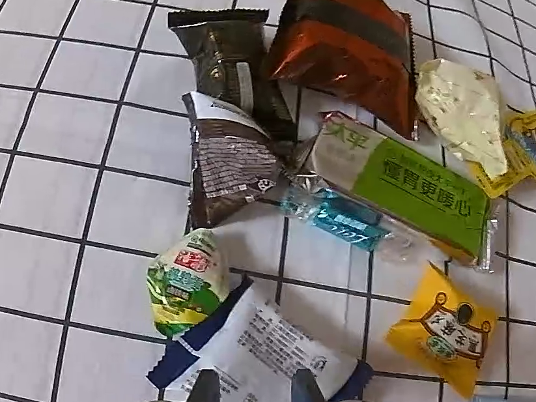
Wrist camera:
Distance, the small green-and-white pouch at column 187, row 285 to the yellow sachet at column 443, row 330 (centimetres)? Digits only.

12.3

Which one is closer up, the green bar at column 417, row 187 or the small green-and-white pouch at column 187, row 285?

small green-and-white pouch

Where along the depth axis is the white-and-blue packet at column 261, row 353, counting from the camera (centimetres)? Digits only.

21.1

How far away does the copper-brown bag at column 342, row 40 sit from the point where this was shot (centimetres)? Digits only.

22.1

